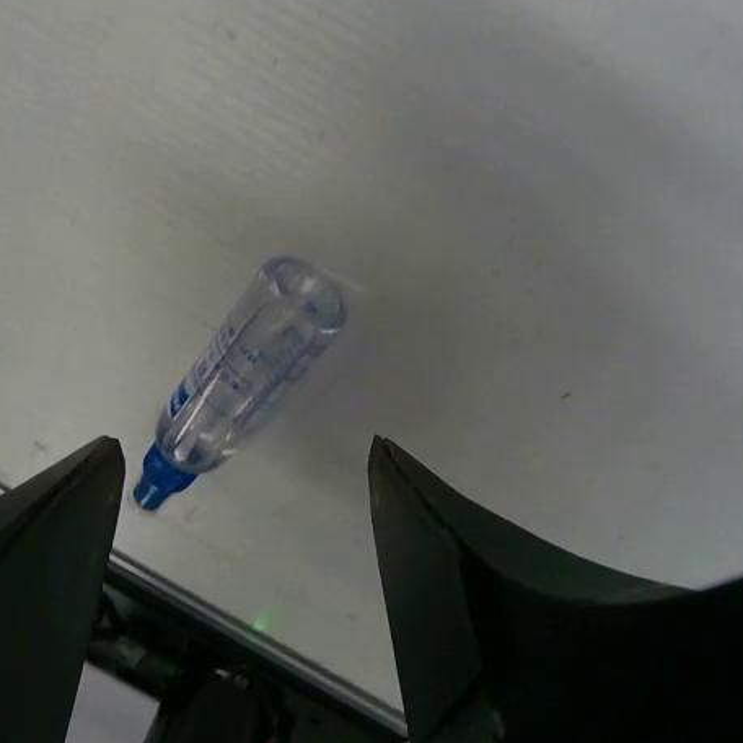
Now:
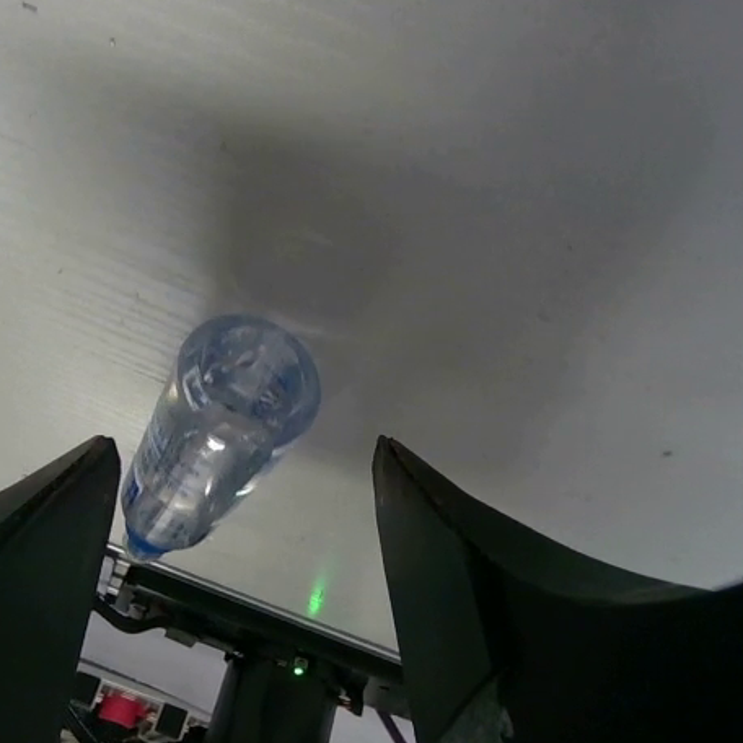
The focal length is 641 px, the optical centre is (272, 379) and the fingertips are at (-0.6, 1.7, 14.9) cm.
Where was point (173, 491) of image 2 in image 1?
[207, 412]
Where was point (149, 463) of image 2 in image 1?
[208, 365]
